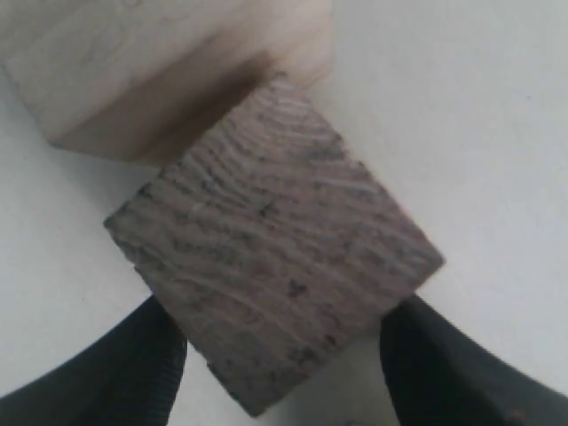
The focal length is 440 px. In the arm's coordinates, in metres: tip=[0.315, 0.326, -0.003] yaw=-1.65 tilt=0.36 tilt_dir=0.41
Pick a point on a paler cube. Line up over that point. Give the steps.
Paler cube: at (152, 62)
Going straight down, the gripper lands at: (280, 312)
Gap right in the image ≈ -0.017 m
Gap up in the image ≈ 0.057 m
Image right, in the arm's axes = (cos(yaw), sin(yaw)) = (cos(-1.65), sin(-1.65)) = (-0.079, -0.997)
Image up, in the arm's axes = (-sin(yaw), cos(yaw)) = (0.997, -0.079)
Move = gap right × image right + gap up × image up = -0.017 × (-0.079, -0.997) + 0.057 × (0.997, -0.079) = (0.058, 0.012) m
Goal = tip + move = (0.315, 0.326) + (0.058, 0.012) = (0.373, 0.338) m
Distance to move = √(0.058² + 0.012²) = 0.059 m
Lined up to begin with (within 0.02 m)? 0.059 ≥ 0.02, so no
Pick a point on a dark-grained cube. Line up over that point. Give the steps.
Dark-grained cube: at (276, 257)
Going straight down, the gripper lands at: (280, 312)
Gap right in the image ≈ 0.005 m
Gap up in the image ≈ 0.021 m
Image right, in the arm's axes = (cos(yaw), sin(yaw)) = (cos(-1.65), sin(-1.65)) = (-0.079, -0.997)
Image up, in the arm's axes = (-sin(yaw), cos(yaw)) = (0.997, -0.079)
Move = gap right × image right + gap up × image up = 0.005 × (-0.079, -0.997) + 0.021 × (0.997, -0.079) = (0.021, -0.007) m
Goal = tip + move = (0.315, 0.326) + (0.021, -0.007) = (0.336, 0.319) m
Distance to move = √(0.021² + (-0.007)²) = 0.022 m
Lined up to begin with (within 0.02 m)? 0.022 ≥ 0.02, so no
